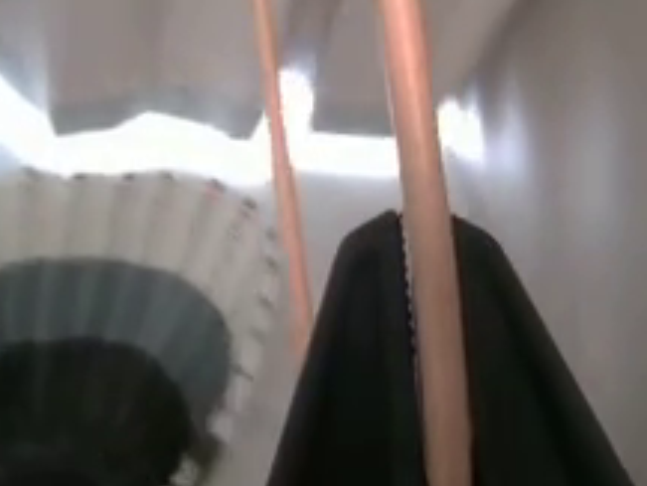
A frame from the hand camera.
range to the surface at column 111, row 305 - 43 inches.
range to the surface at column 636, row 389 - 48 inches.
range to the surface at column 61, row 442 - 46 inches.
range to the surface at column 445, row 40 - 51 inches.
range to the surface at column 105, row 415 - 45 inches.
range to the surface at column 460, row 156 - 61 inches.
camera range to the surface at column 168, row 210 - 37 inches.
